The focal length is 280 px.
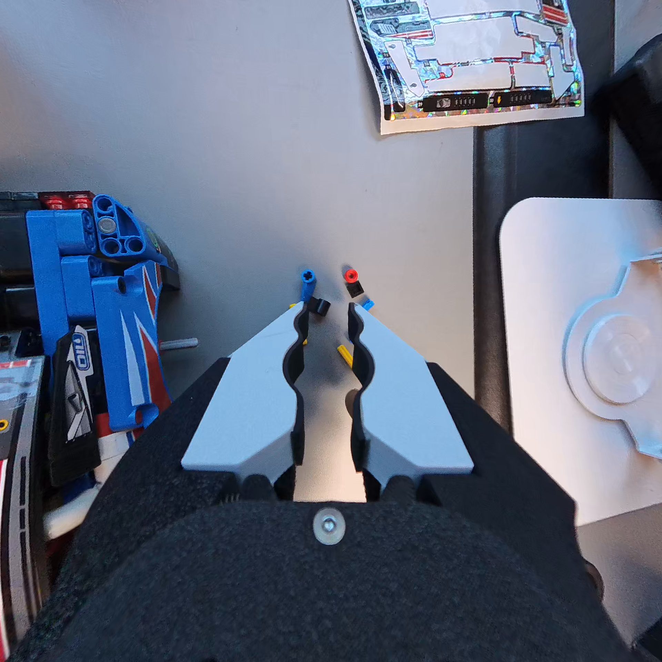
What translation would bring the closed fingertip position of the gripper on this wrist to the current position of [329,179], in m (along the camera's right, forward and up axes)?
(-0.001, 0.009, 0.073)

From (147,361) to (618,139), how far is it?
337 millimetres

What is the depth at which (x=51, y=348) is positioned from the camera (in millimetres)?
93

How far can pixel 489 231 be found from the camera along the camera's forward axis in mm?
183

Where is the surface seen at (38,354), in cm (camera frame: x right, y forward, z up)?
(-9.6, 9.1, -0.8)

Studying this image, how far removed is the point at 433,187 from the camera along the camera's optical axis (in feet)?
0.57

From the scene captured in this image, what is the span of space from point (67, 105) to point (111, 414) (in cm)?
15.2

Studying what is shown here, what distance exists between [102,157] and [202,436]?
15.5cm

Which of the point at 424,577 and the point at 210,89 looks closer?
the point at 424,577

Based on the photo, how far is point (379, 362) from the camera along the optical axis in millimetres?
94

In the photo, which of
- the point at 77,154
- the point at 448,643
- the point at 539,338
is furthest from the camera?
the point at 539,338

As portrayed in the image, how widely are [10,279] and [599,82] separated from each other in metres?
0.36

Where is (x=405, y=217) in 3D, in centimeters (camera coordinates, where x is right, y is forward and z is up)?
(4.6, 17.1, 7.0)

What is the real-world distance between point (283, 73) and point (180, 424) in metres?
0.19

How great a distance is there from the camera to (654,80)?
0.587 ft

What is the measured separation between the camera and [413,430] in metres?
0.07

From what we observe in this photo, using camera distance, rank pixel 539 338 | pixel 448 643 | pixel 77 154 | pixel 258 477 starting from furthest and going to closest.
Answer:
pixel 539 338 > pixel 77 154 > pixel 258 477 > pixel 448 643

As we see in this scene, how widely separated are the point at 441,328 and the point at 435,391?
10.3 centimetres

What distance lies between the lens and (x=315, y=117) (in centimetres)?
16.0

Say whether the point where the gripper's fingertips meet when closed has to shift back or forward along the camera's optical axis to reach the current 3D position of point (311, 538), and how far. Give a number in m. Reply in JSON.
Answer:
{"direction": "back", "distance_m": 0.105}

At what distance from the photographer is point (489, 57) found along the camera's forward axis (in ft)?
0.57

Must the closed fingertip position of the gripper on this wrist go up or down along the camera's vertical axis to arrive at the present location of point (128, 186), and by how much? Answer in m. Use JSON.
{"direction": "up", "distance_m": 0.058}

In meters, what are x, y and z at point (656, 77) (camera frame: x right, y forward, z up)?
(0.209, 0.179, 0.163)

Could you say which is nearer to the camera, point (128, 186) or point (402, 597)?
point (402, 597)

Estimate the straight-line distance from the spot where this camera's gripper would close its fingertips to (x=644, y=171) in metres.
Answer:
0.27

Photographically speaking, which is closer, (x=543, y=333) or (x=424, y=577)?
(x=424, y=577)

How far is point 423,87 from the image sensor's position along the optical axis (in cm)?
16.4
